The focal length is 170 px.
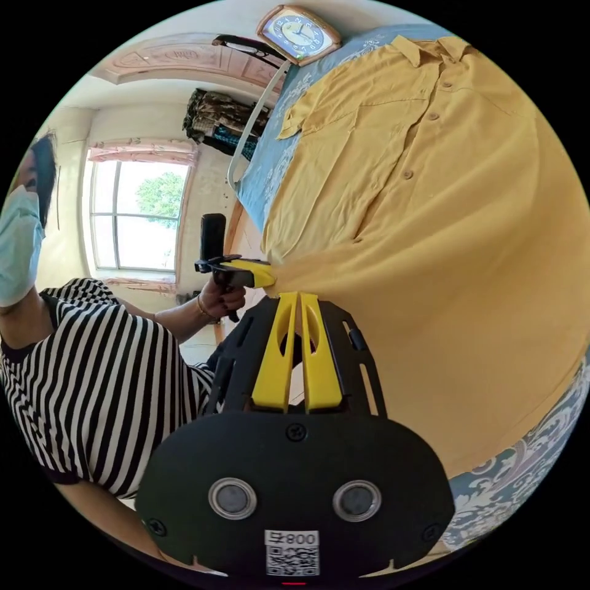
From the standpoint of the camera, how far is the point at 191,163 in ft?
6.087

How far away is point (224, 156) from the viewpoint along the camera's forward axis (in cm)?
205.9

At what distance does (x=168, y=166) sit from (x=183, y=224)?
1.133 meters

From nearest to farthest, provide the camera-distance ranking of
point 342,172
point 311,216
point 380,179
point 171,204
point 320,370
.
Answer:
point 320,370 < point 380,179 < point 342,172 < point 311,216 < point 171,204

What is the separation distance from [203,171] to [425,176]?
3.239 metres

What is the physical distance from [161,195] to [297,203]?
3452 millimetres

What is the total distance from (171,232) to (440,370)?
12.960ft

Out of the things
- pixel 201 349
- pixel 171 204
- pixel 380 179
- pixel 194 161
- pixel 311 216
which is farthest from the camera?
pixel 201 349

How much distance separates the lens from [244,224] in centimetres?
274.8

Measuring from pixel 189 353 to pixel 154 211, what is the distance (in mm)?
2826

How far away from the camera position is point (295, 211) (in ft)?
1.218

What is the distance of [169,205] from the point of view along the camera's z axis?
2.383m

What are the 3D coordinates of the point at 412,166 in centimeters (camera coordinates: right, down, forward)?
(15.2, -17.4, 15.7)

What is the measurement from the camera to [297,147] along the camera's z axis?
364mm

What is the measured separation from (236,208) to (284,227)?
3.086 metres

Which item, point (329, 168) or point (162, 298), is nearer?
point (329, 168)

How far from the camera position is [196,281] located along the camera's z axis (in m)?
3.421

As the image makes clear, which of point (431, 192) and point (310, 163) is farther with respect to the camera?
point (310, 163)

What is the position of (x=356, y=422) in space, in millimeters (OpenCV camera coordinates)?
(19, 41, 46)

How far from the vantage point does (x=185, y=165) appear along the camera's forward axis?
6.464 feet

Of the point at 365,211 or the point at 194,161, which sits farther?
the point at 194,161

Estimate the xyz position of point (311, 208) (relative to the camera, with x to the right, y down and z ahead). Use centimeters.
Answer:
(2.8, -18.6, 32.6)

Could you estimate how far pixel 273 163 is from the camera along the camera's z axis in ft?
1.651
